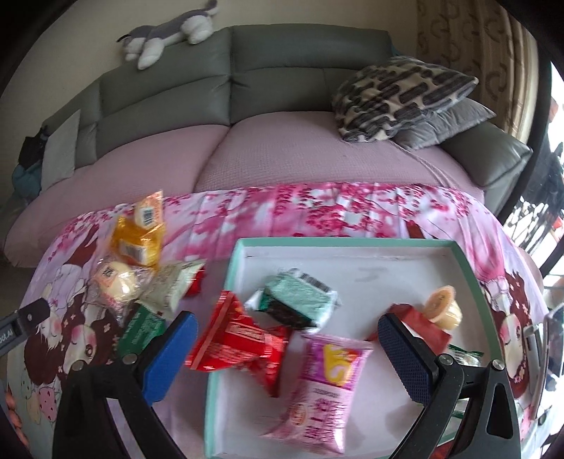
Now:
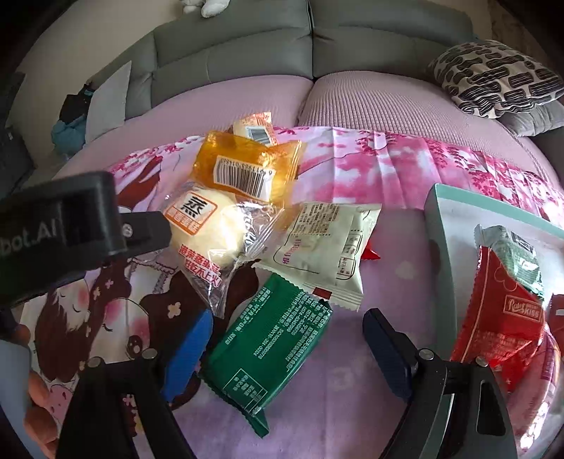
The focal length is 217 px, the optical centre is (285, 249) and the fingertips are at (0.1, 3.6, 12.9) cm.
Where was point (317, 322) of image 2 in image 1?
[154, 326]
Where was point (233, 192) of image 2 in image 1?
[129, 260]
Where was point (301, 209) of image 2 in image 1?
[161, 268]
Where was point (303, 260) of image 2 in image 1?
[153, 297]
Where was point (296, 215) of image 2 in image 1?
[158, 272]
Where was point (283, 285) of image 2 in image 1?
[144, 310]
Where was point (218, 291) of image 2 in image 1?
[121, 315]
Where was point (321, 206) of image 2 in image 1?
[169, 266]
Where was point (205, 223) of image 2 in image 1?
[113, 281]
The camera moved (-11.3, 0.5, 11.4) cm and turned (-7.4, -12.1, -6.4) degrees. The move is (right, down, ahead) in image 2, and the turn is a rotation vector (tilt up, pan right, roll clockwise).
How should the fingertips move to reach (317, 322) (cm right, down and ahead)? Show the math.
Same point in image 1: (154, 326)
Lens distortion: too large to triangulate
Depth ≈ 10.0 cm
Right of the camera = (x - centre x) · depth / focal length = (317 - 285) · 10.0 / 217 = 1.5 cm
Down from the camera = (y - centre y) · depth / focal length = (322 - 249) · 10.0 / 217 = 3.4 cm
Offset = (right, down, depth) - fingertips = (1.5, 3.4, 10.0) - (0.1, 3.6, 12.9) = (1.4, -0.2, -2.9) cm
Between the fingers? maybe
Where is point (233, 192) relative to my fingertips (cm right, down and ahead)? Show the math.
Same point in image 1: (129, 260)
Lens distortion: too large to triangulate
Depth ≈ 16.1 cm
Right of the camera ≈ -4.1 cm
Down from the camera ≈ -4.4 cm
Offset = (right, down, depth) - fingertips = (-4.1, -4.4, 16.1) - (0.1, 3.6, 12.9) = (-4.2, -8.0, 3.2) cm
Between the fingers? no
